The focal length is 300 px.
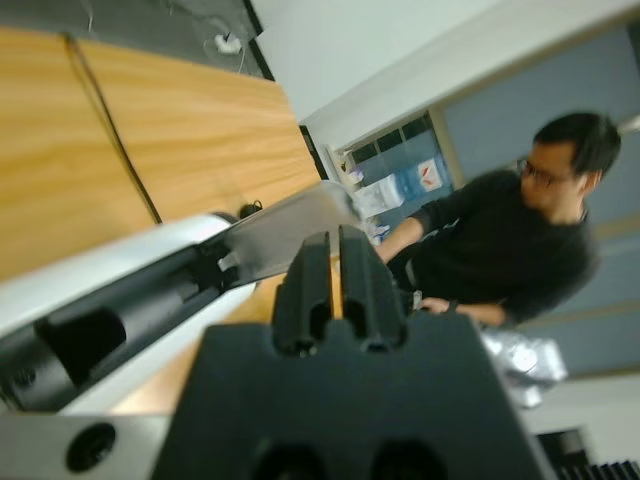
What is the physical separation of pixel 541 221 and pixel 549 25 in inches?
70.53

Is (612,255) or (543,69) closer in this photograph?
(543,69)

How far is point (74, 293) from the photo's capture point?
0.173 metres

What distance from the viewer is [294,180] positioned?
83.0cm

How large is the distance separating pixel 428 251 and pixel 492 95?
1770 mm

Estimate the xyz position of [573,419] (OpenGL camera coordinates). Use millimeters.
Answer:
(2003, -1300, -2360)

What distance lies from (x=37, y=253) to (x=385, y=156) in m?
2.557

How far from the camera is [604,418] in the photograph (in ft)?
7.452

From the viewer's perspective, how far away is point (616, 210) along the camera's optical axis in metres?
2.085

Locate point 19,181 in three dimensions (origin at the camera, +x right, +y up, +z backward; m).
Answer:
(-0.346, 0.088, -0.324)

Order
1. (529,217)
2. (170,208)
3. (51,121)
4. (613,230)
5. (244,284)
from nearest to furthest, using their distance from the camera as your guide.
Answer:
(244,284), (51,121), (170,208), (529,217), (613,230)

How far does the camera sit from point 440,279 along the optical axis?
98.2 cm

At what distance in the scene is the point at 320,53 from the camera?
2.141 meters

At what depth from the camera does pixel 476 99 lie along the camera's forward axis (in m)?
2.139

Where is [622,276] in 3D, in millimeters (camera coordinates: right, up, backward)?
(2276, -132, -2235)

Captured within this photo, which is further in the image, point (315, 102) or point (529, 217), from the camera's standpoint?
point (315, 102)

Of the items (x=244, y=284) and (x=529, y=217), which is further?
(x=529, y=217)

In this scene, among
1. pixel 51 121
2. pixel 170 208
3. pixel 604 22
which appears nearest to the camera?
pixel 51 121

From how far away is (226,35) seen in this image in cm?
200.8

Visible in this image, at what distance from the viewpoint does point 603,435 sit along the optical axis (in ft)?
7.041

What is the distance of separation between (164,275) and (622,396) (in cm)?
354.9

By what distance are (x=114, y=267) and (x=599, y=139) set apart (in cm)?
88.1

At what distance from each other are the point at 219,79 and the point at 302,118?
1.858 m
